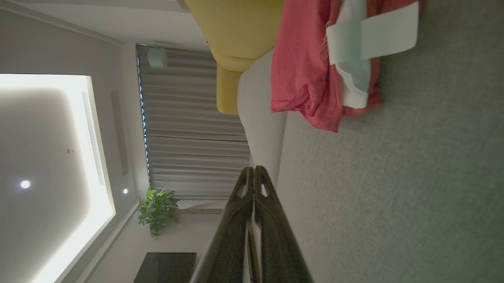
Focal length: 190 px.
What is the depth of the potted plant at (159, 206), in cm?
328.9
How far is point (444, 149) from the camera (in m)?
0.101
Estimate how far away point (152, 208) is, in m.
3.178
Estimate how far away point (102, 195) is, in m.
2.969
